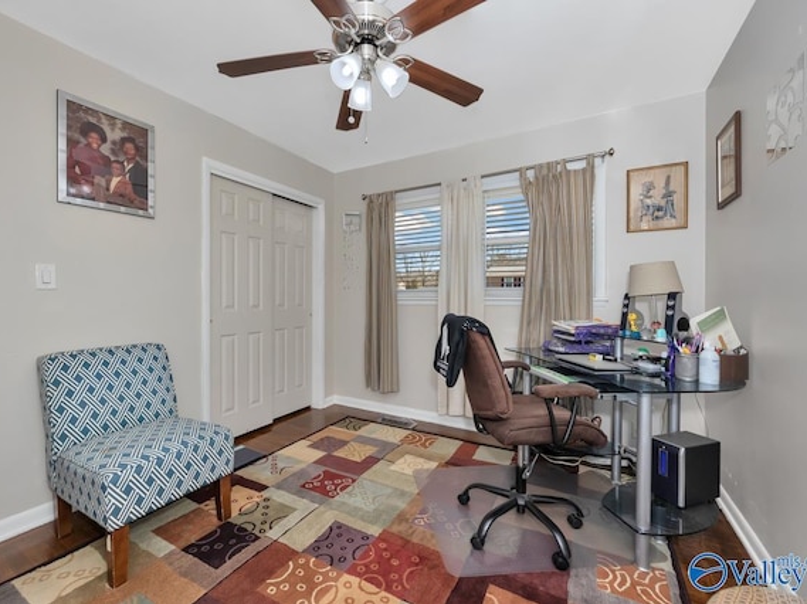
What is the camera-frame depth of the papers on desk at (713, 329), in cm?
190.9
